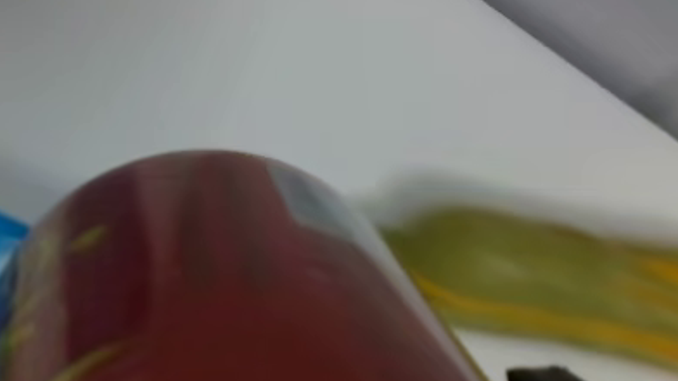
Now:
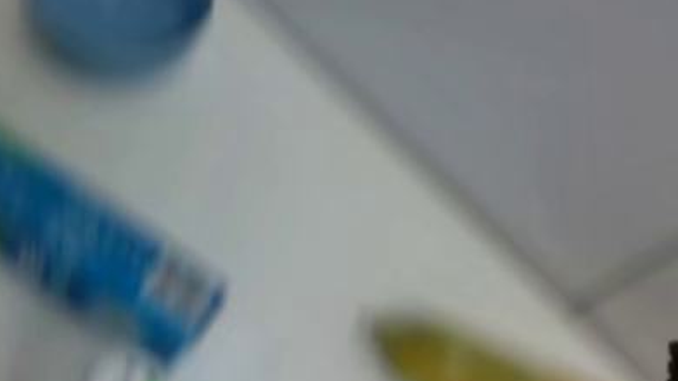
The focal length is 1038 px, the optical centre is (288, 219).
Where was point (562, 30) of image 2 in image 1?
out of view
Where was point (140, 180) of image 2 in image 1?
[44, 102]
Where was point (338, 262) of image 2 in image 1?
[358, 153]
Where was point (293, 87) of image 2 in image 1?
out of view
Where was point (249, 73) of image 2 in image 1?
out of view
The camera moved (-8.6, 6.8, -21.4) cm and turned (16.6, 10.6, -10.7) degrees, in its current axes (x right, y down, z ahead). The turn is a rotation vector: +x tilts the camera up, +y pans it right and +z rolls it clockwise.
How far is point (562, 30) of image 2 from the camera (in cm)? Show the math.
Match in image 1: out of view, so can't triangulate
Depth ≈ 54.8 cm
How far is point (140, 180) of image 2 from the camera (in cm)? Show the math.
Match in image 1: (44, 102)
Lens distortion: small
Corrected for the turn = (44, 102) rotated by (-16.6, -10.6, 10.7) degrees = (-172, 341)
Parallax in x = -172 − 140 = -312 px
Pixels from centre = -172 − 288 = -460 px
Depth = (focal length × move right − pixels from centre × move ahead) ÷ parallax = (1038 × (-8.6) − (-460) × (-21.4)) ÷ (-312) = (-8926.8 − 9844) ÷ (-312) = -18770.8 ÷ (-312) = 60.2 cm
